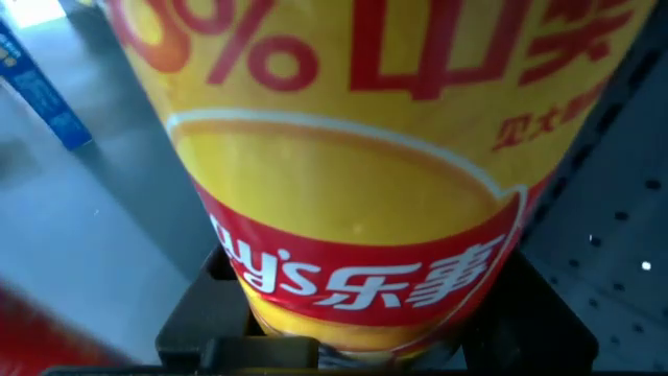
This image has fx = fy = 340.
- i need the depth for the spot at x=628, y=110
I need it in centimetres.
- Maybe 13.4 centimetres.
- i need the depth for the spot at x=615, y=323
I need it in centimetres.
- Maybe 18.7 centimetres.
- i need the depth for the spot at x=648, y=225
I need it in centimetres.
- Maybe 15.1 centimetres.
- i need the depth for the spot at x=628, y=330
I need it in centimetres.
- Maybe 18.4 centimetres.
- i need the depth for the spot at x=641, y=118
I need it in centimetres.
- Maybe 13.2 centimetres.
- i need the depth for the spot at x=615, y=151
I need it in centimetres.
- Maybe 14.4 centimetres.
